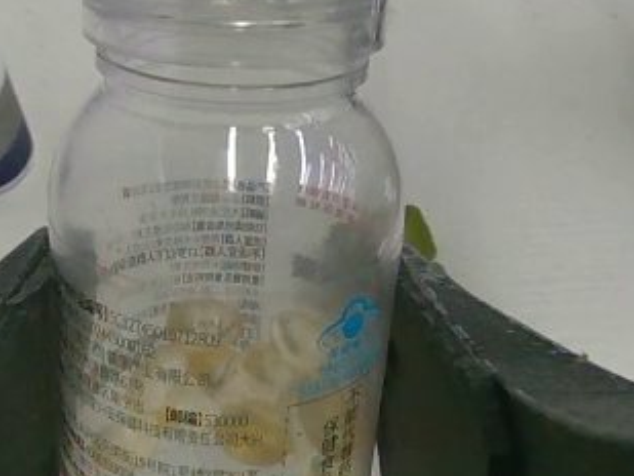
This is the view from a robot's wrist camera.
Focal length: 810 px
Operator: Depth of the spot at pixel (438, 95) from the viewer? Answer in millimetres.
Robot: 428 millimetres from the camera.
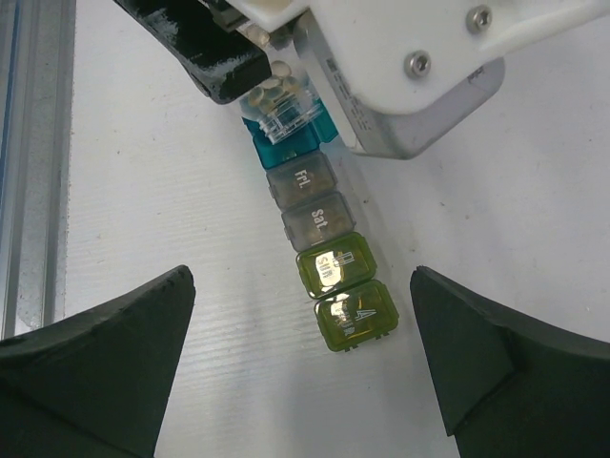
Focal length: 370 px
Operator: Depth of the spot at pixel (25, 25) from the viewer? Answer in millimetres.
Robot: 333 millimetres from the camera.
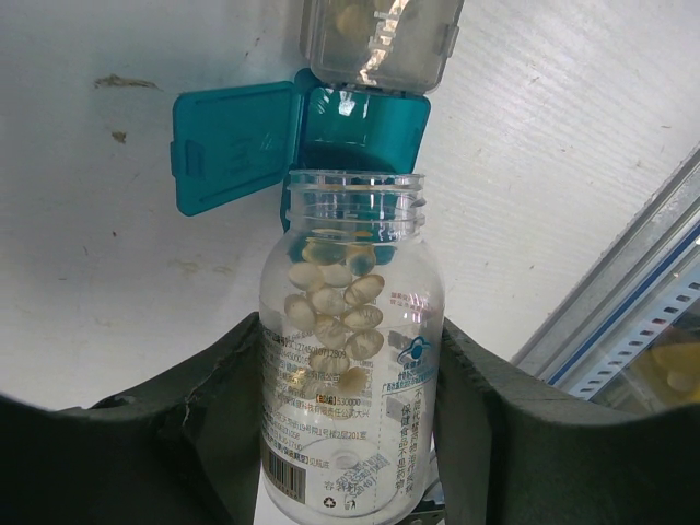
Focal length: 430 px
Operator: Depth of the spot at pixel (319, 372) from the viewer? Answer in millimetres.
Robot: 100 millimetres from the camera.
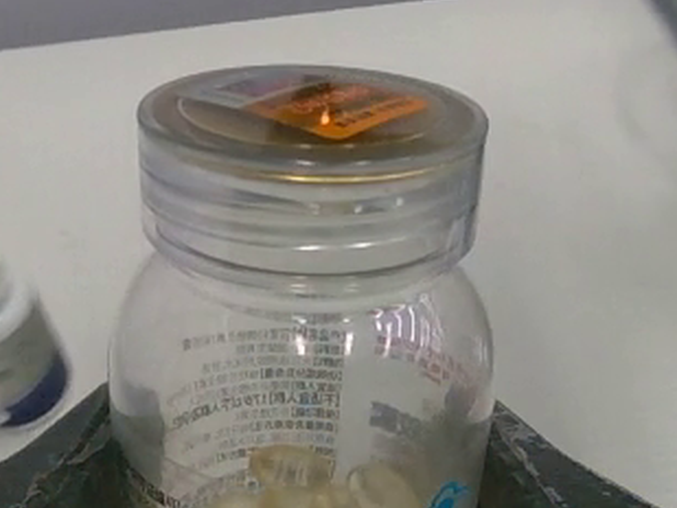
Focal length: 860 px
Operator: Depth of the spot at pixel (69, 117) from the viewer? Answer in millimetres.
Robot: 538 millimetres from the camera.
